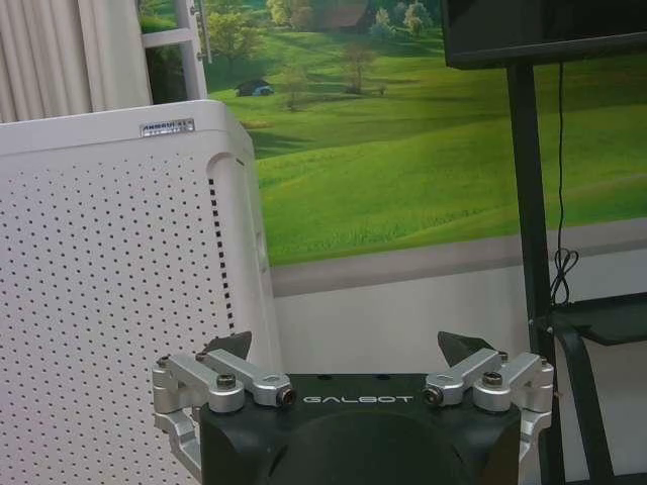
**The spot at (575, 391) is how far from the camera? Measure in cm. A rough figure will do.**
81 cm.

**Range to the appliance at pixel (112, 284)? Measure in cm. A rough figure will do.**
52 cm.

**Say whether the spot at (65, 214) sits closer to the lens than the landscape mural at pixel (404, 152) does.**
Yes.

